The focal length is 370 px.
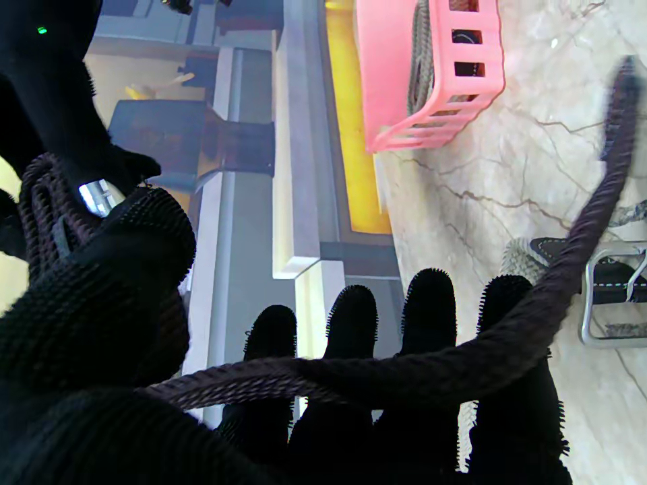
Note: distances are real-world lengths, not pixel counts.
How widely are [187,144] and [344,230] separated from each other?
0.922 ft

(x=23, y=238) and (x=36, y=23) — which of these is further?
(x=23, y=238)

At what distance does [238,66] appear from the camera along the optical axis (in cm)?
70.9

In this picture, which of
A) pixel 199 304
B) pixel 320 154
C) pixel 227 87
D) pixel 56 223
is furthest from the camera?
pixel 227 87

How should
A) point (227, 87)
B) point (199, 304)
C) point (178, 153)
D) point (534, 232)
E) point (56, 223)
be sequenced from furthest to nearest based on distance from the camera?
point (227, 87), point (178, 153), point (199, 304), point (534, 232), point (56, 223)

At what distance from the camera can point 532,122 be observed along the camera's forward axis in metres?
0.241

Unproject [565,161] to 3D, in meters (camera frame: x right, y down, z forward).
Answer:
(0.139, -0.047, 0.213)

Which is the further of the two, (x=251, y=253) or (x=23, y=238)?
(x=251, y=253)

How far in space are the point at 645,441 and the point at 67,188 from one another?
0.907 ft

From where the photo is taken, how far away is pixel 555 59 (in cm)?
21.9

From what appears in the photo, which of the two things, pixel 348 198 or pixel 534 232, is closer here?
pixel 534 232

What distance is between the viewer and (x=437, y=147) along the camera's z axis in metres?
0.393

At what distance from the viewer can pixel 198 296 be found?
45.7 cm

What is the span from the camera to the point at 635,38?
6.61 inches

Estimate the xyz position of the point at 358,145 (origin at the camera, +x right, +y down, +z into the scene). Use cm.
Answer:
(6.0, -16.7, 64.6)

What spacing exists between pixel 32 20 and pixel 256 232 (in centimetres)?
39.6

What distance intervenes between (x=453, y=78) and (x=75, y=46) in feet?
0.738

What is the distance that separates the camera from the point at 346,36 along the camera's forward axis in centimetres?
81.4

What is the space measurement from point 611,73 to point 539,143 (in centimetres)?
5.7

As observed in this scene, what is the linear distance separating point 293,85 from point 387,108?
1.287 ft

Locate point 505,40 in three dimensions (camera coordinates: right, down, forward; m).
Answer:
(0.129, -0.143, 0.265)

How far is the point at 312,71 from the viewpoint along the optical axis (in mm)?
734

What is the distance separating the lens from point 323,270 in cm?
51.3
